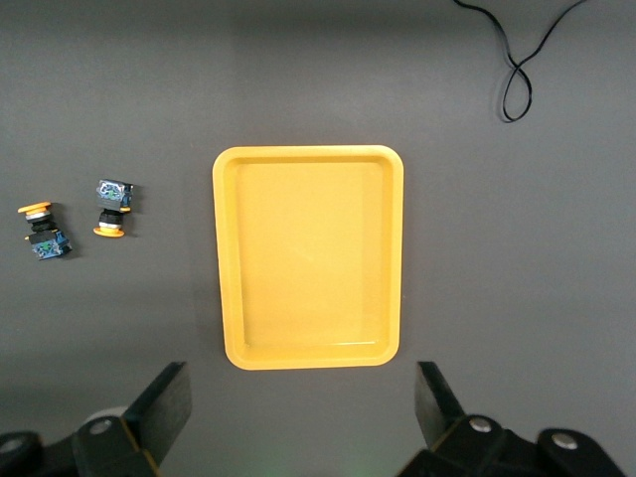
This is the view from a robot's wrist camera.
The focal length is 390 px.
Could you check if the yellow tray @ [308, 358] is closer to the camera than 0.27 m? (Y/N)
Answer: N.
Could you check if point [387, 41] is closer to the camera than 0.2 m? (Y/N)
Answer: N.
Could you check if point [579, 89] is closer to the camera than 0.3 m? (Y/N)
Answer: N.
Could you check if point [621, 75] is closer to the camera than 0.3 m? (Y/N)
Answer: N.
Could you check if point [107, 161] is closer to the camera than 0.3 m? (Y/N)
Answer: N.
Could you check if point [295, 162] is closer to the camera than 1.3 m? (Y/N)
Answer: Y.
